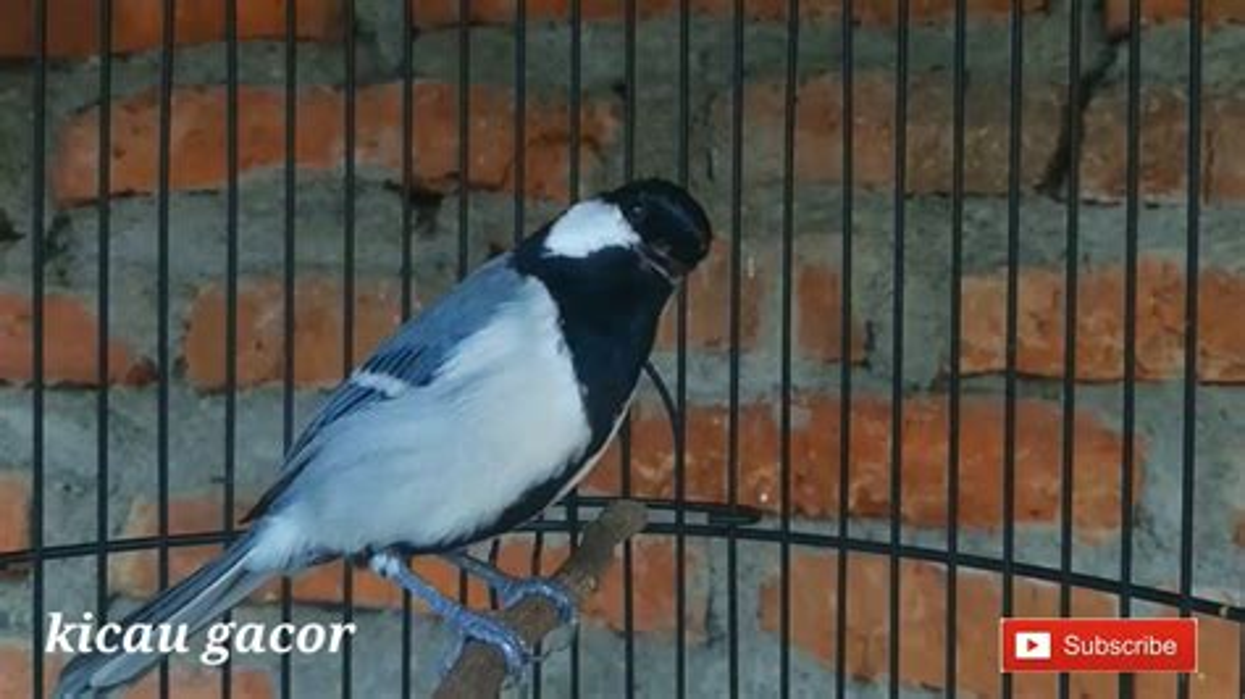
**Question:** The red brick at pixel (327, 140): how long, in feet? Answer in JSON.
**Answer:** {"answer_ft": 0.6}

